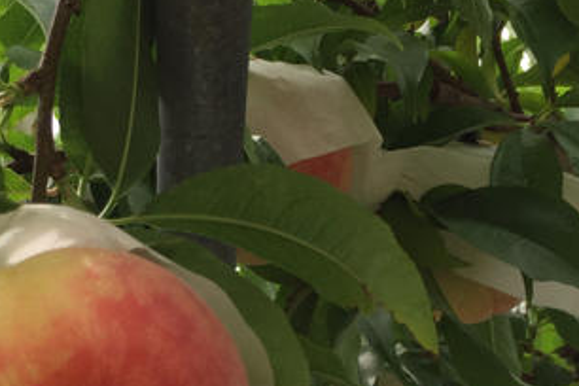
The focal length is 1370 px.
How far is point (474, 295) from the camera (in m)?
0.630
